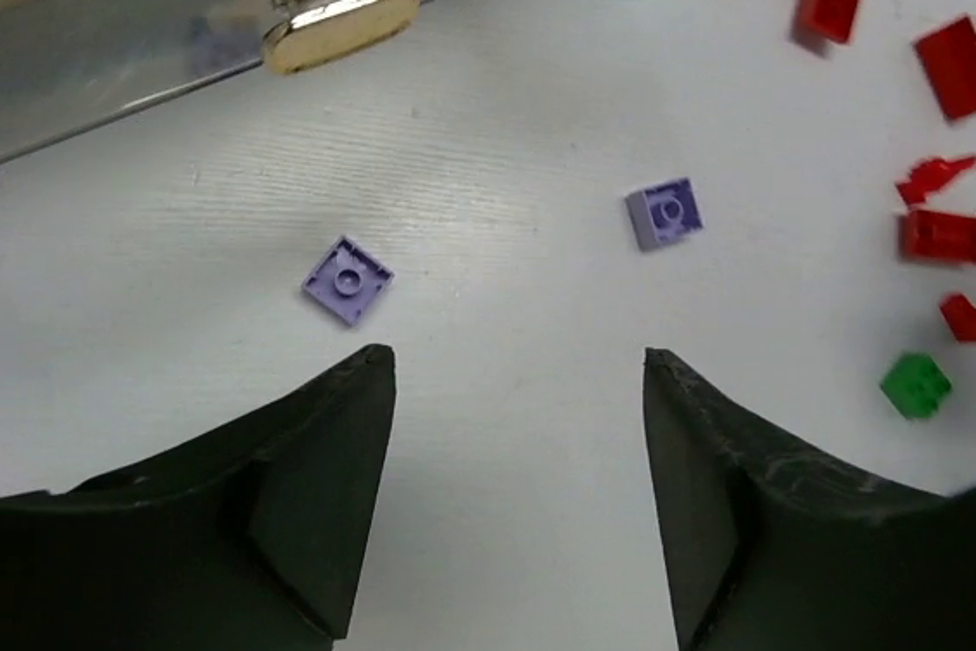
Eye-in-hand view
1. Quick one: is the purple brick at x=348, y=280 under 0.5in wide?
nope
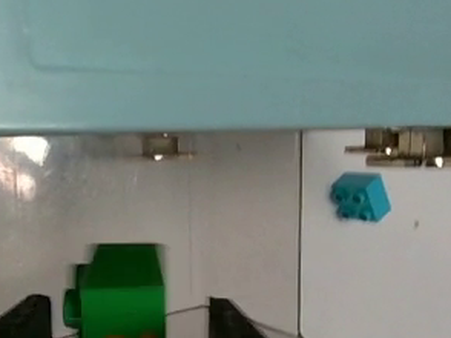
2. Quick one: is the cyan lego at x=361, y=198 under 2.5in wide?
yep
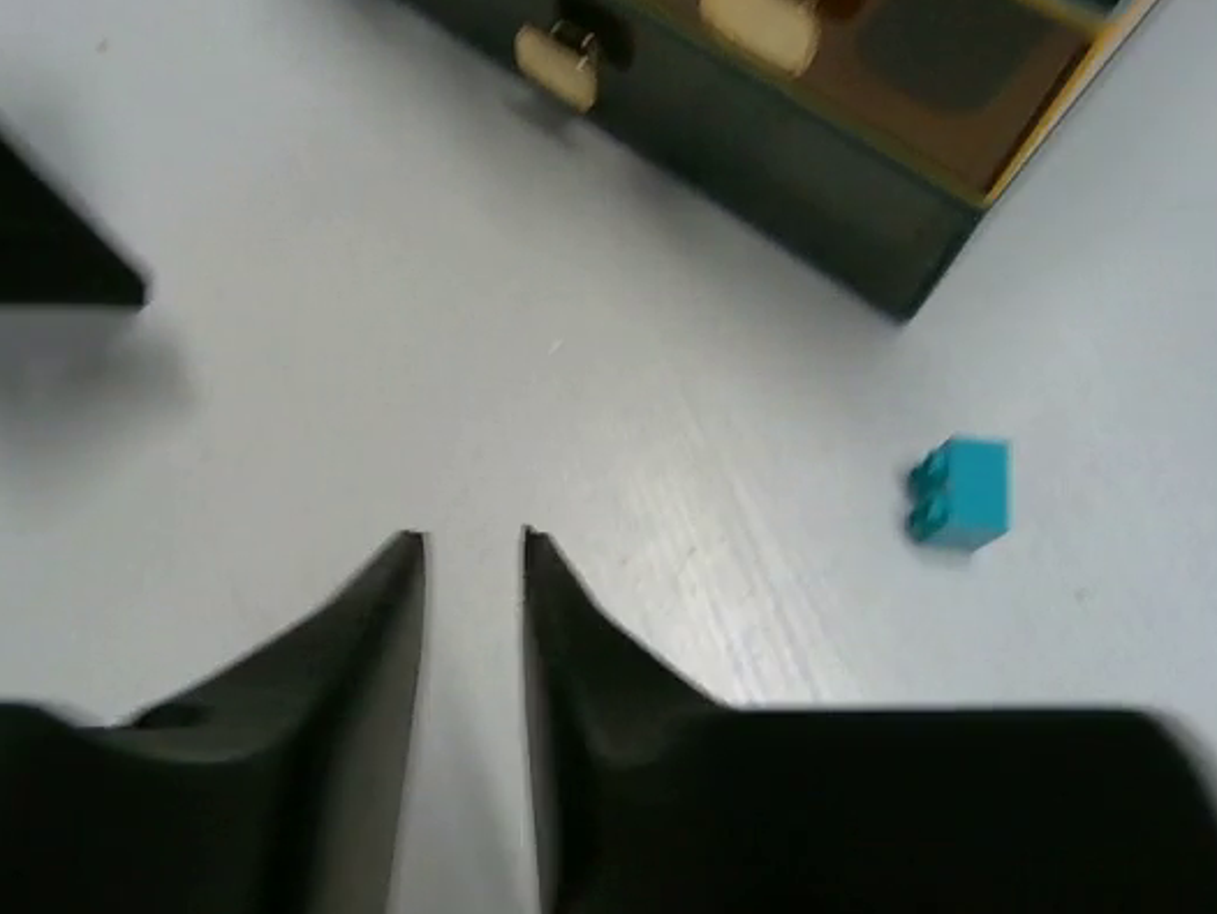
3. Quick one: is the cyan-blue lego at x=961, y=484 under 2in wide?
yep
